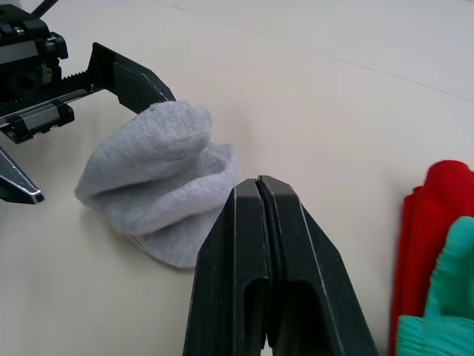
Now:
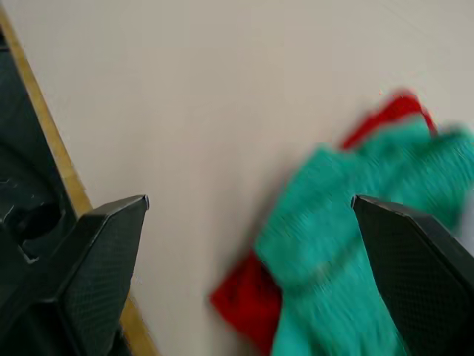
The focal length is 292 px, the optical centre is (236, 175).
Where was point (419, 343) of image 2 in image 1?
on the gripper
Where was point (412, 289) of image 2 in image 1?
on the gripper
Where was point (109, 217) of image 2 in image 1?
on the gripper
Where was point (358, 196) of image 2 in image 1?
on the gripper
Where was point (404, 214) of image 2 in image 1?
on the gripper
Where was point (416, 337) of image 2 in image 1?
on the gripper
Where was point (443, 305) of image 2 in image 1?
on the gripper
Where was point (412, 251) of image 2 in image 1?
on the gripper
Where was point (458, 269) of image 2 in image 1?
on the gripper
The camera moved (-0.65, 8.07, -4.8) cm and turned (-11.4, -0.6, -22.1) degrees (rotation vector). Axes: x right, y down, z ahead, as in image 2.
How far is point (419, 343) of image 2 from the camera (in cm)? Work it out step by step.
Same point in image 1: it moves with the camera, so can't triangulate
Estimated depth ~ 6.8 cm
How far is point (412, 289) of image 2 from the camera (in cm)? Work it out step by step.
Same point in image 1: it moves with the camera, so can't triangulate
Estimated depth ~ 7.0 cm
